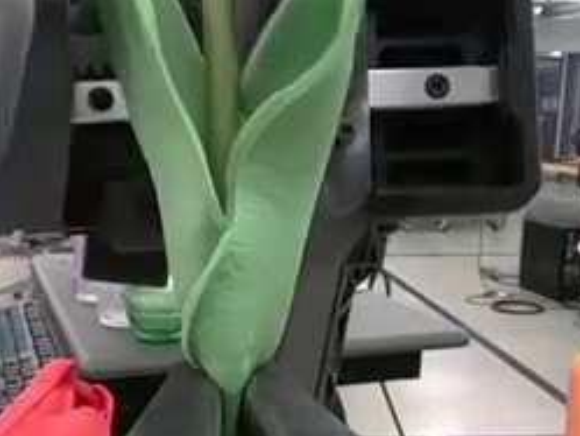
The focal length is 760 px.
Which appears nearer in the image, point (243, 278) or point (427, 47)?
point (243, 278)

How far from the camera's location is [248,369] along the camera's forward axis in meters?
0.10

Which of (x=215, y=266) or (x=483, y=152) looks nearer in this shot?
(x=215, y=266)

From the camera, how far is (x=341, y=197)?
173mm

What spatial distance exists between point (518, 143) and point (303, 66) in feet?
0.33

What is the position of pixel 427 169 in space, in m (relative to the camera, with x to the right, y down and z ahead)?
(0.032, -0.012, 0.194)

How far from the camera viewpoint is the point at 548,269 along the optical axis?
5.13m

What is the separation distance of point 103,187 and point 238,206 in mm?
57

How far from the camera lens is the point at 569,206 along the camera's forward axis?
524.7 centimetres

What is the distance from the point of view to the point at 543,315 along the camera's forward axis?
4.82m

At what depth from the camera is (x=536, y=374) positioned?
3.77 meters

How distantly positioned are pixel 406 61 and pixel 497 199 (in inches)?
1.58

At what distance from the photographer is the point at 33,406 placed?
0.658 ft

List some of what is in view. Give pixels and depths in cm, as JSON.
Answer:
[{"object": "leaves", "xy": [250, 197], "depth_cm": 11.0}]

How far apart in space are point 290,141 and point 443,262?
19.726 ft

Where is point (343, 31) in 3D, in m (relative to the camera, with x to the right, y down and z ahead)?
(0.007, -0.027, 0.115)

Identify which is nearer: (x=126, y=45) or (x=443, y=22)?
(x=126, y=45)

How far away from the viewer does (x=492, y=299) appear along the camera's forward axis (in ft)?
16.78
